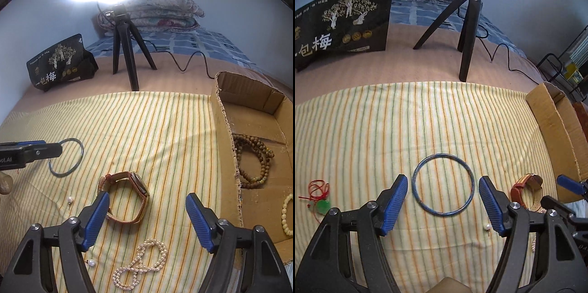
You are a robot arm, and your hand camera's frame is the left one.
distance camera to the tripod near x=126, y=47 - 22.5 cm.
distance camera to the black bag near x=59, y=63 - 28.8 cm.
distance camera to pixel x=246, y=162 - 15.4 cm.
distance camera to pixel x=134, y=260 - 11.1 cm.
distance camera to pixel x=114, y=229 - 13.3 cm.
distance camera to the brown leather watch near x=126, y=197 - 15.2 cm.
